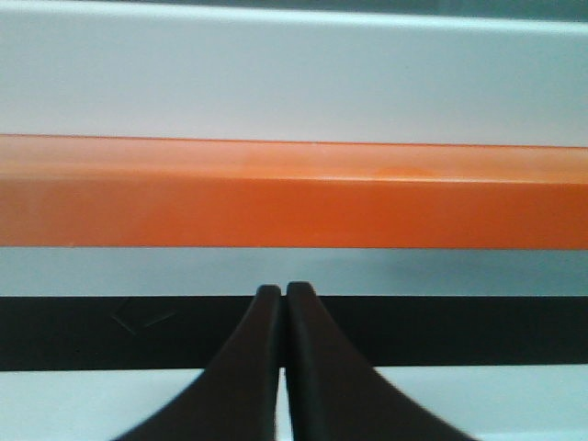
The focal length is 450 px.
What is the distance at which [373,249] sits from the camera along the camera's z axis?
0.16m

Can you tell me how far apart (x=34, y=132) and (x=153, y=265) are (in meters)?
0.06

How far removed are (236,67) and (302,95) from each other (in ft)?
0.07

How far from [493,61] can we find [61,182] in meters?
0.12

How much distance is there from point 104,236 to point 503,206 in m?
0.11

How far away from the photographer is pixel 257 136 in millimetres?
139

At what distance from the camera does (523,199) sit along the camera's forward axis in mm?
129

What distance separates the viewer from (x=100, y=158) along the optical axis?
0.12m

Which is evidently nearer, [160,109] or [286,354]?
[286,354]

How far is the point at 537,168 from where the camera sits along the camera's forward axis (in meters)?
0.14

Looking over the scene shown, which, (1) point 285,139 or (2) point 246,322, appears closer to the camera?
(2) point 246,322

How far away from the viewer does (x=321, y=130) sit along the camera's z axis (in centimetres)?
13.9

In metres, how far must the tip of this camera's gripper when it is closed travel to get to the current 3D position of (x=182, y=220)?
0.04

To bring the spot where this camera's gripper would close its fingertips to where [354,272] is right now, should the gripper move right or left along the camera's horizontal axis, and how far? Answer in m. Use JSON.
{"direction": "right", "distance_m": 0.025}

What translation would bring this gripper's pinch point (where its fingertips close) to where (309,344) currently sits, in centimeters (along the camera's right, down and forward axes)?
(0.5, -0.3, -3.5)

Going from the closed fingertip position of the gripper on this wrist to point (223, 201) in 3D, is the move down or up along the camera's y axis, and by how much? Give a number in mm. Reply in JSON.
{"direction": "up", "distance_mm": 30}

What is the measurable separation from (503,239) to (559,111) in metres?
0.04

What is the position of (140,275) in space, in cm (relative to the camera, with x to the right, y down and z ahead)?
(-5.2, 2.7, 16.4)

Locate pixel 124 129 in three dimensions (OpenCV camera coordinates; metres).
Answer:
(-0.047, -0.021, 0.135)

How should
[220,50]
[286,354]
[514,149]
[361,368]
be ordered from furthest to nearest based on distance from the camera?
[514,149] > [220,50] > [286,354] > [361,368]

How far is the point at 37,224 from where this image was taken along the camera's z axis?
12.4 centimetres

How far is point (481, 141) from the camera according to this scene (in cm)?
14.5

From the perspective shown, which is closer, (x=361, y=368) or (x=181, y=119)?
(x=361, y=368)

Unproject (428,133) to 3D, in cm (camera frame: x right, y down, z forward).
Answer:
(4.5, -2.1, 14.2)

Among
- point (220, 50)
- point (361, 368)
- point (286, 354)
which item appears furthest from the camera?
point (220, 50)

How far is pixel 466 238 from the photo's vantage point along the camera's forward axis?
0.13 metres

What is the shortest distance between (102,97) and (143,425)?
9.7 cm
